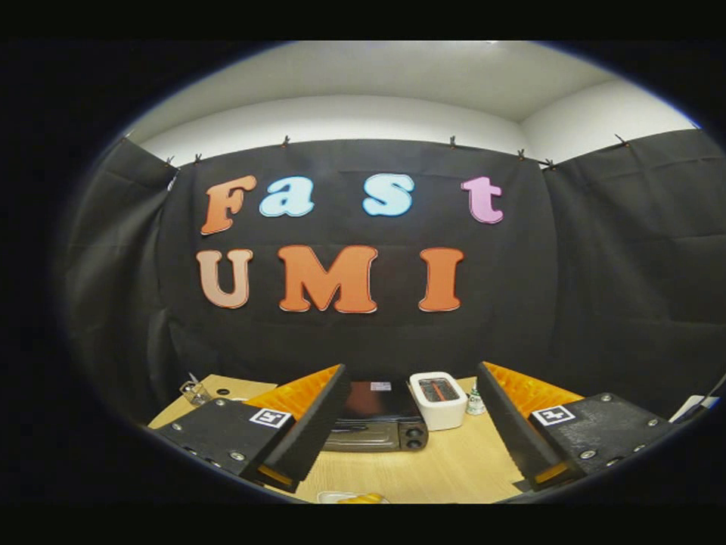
**Question:** Report the depth difference of the surface at x=468, y=128 with respect to the surface at x=500, y=332. Use mm. No need to be exact. Reply in plain English.
**Answer:** It's 488 mm farther away.

**Question:** Is the surface at x=373, y=334 out past 400 mm from the camera?
**Answer:** Yes.

**Question:** how far between the surface at x=500, y=332 and the surface at x=458, y=347
Use mm. No need to be exact. Reply in plain English.
**Answer:** Approximately 210 mm.

**Question:** Estimate the camera's range to the surface at x=466, y=334. Use mm. No need to be exact. Reply in plain English.
**Answer:** 947 mm or so.

**Question:** From this vantage point, how far off is the surface at x=458, y=347, in mm? No need to be exact. Reply in plain English.
**Answer:** The depth is 945 mm.

**Question:** If I'm looking through this camera, how far away is the surface at x=262, y=353, in mm? No need to be exact. Reply in plain English.
**Answer:** It's 982 mm away.

